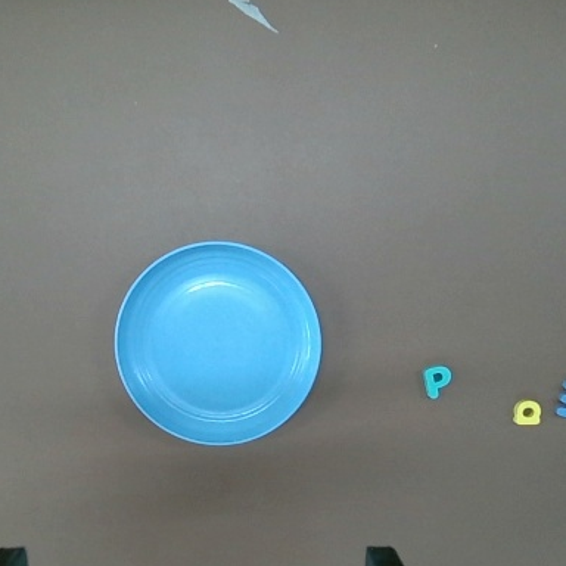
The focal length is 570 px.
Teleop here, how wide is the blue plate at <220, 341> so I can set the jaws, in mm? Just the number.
197

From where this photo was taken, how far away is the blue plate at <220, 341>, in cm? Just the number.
56.4

